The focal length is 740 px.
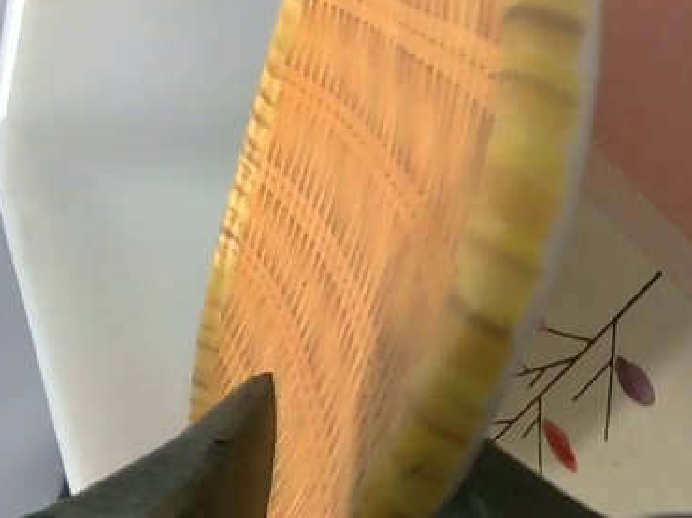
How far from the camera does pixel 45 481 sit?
670mm

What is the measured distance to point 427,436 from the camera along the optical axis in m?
0.088

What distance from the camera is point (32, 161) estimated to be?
13.03 inches

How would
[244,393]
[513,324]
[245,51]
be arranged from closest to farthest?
[513,324] < [244,393] < [245,51]

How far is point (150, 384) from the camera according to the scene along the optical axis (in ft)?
0.905

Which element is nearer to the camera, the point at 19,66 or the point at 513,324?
the point at 513,324

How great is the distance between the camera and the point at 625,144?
16.3 centimetres

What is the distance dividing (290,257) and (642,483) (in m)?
0.107

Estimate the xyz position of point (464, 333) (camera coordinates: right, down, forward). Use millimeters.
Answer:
(14, 9, 84)

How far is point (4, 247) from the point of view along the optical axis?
1.482 ft

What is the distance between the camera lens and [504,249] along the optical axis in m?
0.083

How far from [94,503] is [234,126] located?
0.298 m

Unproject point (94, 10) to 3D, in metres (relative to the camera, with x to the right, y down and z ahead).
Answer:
(-0.101, -0.099, 0.302)

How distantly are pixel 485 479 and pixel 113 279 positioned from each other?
24.6 cm

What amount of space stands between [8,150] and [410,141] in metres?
0.246

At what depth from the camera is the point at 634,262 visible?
0.162m

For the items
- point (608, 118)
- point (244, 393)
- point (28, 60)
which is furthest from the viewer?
point (28, 60)

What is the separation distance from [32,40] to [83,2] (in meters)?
0.027

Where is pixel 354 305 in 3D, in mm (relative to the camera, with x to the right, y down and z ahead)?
(2, 10, 159)

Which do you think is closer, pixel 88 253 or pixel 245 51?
pixel 88 253

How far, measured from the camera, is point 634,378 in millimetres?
163

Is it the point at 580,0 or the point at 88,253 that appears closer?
the point at 580,0

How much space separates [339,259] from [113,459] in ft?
0.427
